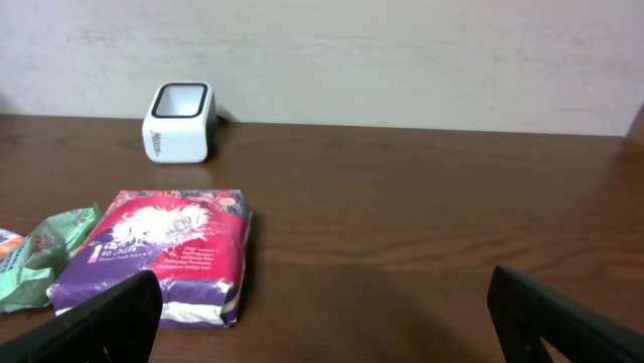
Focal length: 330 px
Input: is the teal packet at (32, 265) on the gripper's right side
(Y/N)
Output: N
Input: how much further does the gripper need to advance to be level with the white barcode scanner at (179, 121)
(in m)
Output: about 0.371 m
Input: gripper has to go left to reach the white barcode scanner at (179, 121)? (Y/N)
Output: Y
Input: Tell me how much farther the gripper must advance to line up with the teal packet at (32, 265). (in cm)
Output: about 12.7 cm
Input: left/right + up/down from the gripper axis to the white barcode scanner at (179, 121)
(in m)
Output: left 0.196 m and down 0.042 m
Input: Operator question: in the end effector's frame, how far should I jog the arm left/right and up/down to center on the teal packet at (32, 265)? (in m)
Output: left 0.223 m and down 0.093 m
